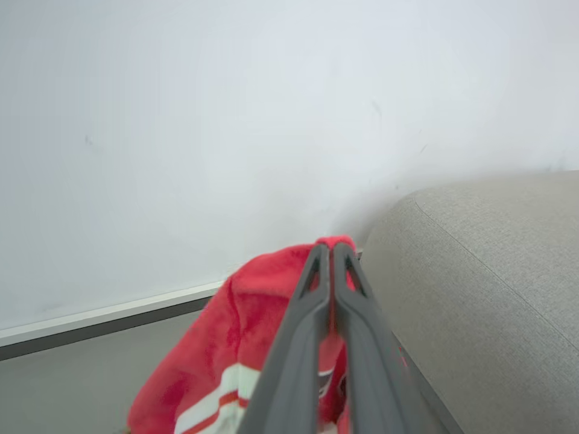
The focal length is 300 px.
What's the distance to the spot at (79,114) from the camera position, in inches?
14.4 inches
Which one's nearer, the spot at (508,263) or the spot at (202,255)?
The spot at (508,263)
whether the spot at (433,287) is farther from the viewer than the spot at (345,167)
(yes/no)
No
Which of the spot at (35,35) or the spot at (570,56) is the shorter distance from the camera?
The spot at (35,35)
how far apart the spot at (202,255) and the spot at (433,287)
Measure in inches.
16.1 inches
